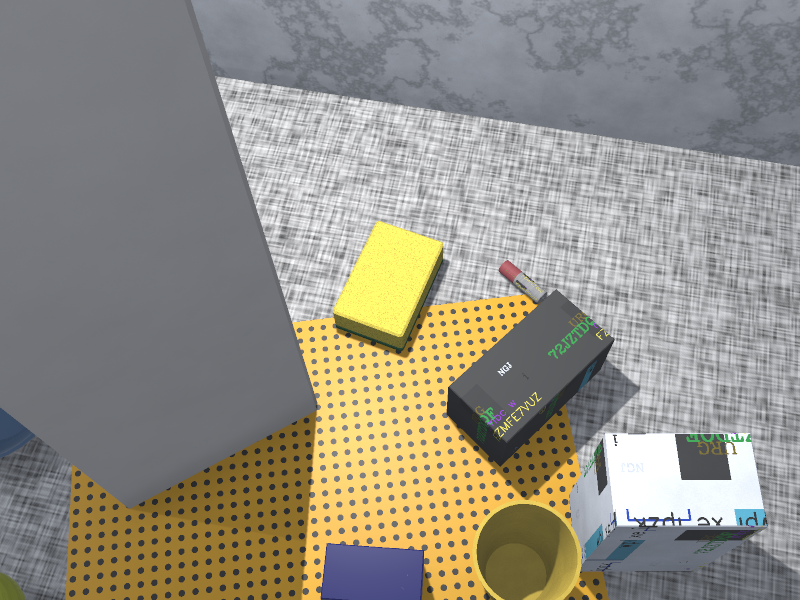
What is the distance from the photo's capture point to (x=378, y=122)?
0.924 meters

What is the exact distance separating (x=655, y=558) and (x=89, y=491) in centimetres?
47.2

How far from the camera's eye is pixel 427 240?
0.815 meters

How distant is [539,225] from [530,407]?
229mm

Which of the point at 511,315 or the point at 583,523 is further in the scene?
the point at 511,315

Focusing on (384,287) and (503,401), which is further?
(384,287)

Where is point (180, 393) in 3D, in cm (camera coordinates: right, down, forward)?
(-15.7, 6.7, 61.8)

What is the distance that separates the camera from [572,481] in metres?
0.742

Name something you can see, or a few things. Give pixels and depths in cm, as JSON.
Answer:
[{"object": "battery", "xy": [522, 281], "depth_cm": 81.6}, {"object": "box", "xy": [666, 501], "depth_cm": 56.7}]

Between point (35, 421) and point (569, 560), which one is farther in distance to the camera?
point (569, 560)

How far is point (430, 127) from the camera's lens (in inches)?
36.20

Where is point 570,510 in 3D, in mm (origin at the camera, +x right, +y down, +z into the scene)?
(144, 177, 729)

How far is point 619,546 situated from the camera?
616 millimetres

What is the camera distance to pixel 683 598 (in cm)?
69.8

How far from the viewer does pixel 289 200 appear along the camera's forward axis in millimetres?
882

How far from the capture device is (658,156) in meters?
0.895

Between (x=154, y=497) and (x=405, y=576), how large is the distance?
0.238 metres

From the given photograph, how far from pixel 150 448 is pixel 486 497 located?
28.1cm
